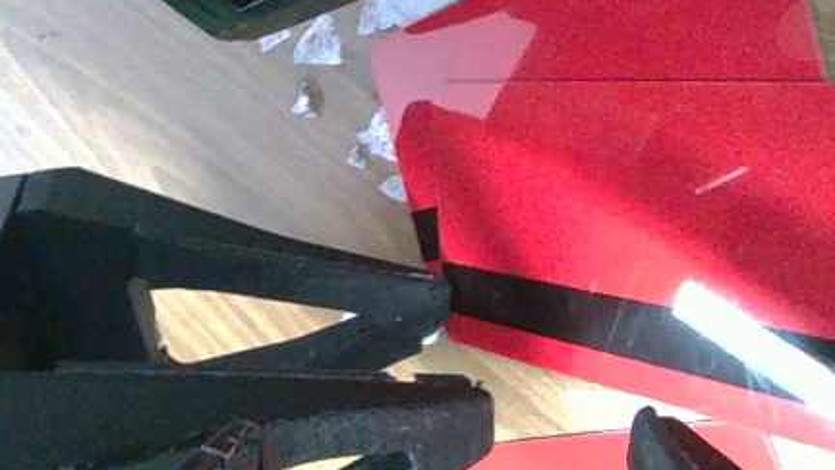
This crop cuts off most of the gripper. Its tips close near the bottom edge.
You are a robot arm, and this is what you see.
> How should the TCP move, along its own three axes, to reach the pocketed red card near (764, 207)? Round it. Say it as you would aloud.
Right five centimetres / up two centimetres / forward three centimetres.
